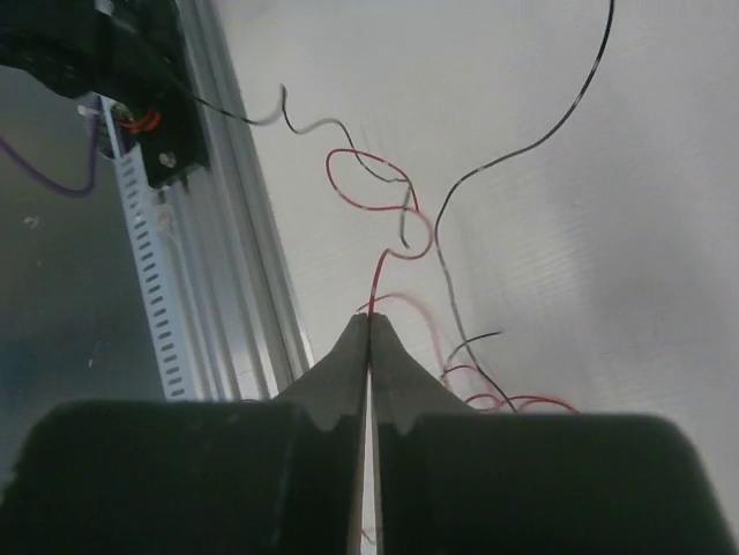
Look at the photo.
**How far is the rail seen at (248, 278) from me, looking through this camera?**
0.367 metres

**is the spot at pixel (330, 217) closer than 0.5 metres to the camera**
Yes

